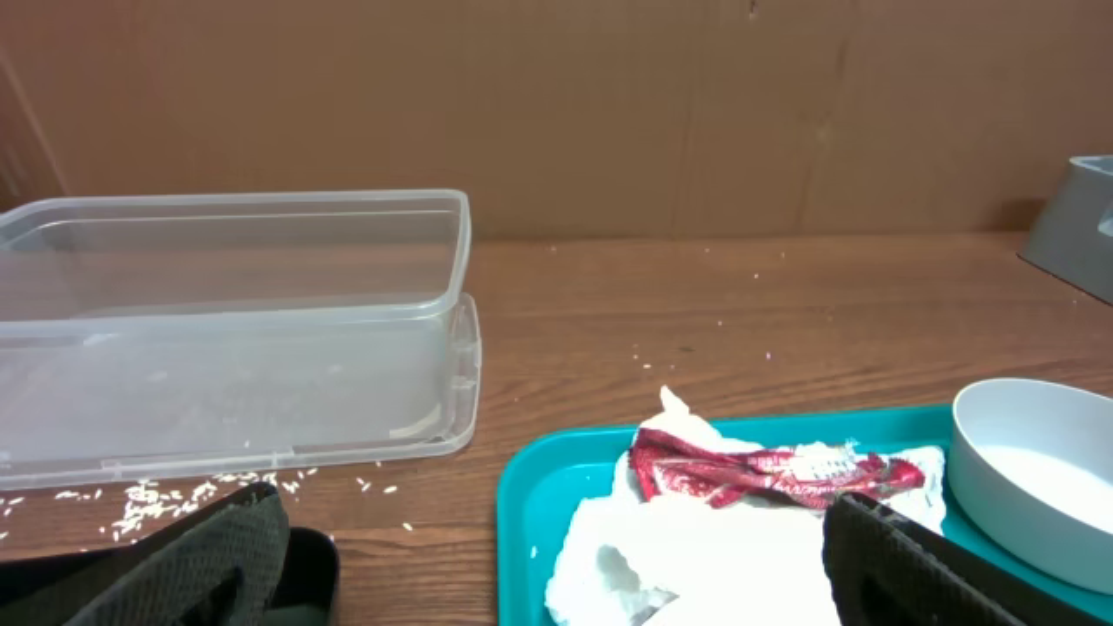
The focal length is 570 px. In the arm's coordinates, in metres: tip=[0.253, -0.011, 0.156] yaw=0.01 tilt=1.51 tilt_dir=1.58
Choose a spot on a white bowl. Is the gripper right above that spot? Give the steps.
White bowl: at (1030, 461)
Spot straight below the gripper: below the image
Offset right in the image ~ 0.280 m
Offset up in the image ~ 0.175 m
Image right, in the arm's axes = (cos(yaw), sin(yaw)) = (cos(0.01), sin(0.01)) = (1.000, 0.010)
Image up, in the arm's axes = (-sin(yaw), cos(yaw)) = (-0.010, 1.000)
Move = offset right * image right + offset up * image up = 0.280 * (1.000, 0.010) + 0.175 * (-0.010, 1.000) = (0.278, 0.178) m
Goal = tip + move = (0.253, -0.011) + (0.278, 0.178) = (0.531, 0.167) m
Length of the move = sqrt(0.278**2 + 0.178**2) = 0.330 m
Lined up (within 0.02 m)? 0.330 >= 0.02, so no
